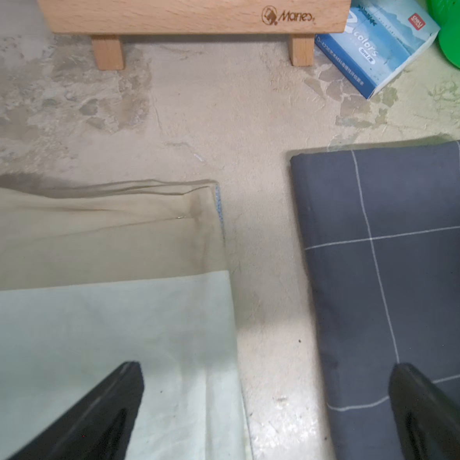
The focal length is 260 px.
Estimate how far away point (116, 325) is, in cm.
16.7
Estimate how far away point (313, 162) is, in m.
0.210
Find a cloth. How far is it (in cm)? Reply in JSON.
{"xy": [433, 293], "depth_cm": 20.1}
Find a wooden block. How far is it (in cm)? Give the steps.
Pixel: (107, 44)
Edges: (94, 54), (122, 50)
Span in pixels = √((122 - 94)² + (54 - 50)²) = 28 px
True span ≈ 2.1 cm
Depth = focal length · true span / span in pixels = 260 · 2.1 / 28 = 19.5 cm
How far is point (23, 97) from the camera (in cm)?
19.3
